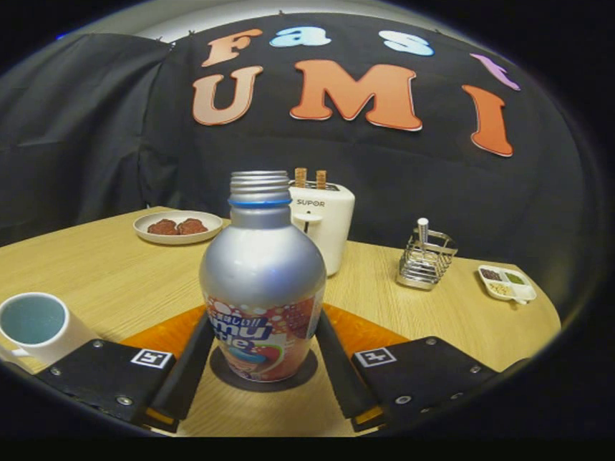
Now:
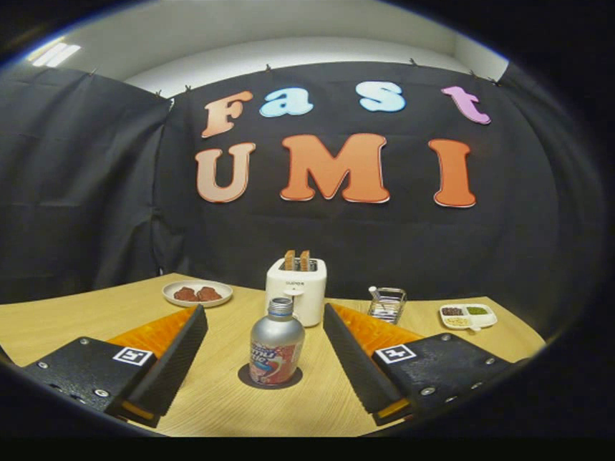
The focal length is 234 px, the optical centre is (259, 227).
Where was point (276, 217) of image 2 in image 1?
[284, 138]
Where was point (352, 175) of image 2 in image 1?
[378, 99]
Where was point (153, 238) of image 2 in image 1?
[141, 171]
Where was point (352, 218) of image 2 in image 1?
[377, 145]
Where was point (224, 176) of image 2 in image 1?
[224, 98]
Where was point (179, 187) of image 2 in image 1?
[173, 116]
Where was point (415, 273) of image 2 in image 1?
[448, 221]
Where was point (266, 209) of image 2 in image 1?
[272, 129]
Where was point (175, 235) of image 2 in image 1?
[168, 168]
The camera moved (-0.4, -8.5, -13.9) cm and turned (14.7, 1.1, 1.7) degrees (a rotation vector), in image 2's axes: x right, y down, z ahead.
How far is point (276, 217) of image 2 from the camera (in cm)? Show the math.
Match in image 1: (284, 138)
Lens distortion: too large to triangulate
Depth ≈ 92.6 cm
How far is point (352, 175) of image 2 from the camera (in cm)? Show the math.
Match in image 1: (378, 99)
Lens distortion: too large to triangulate
Depth ≈ 77.8 cm
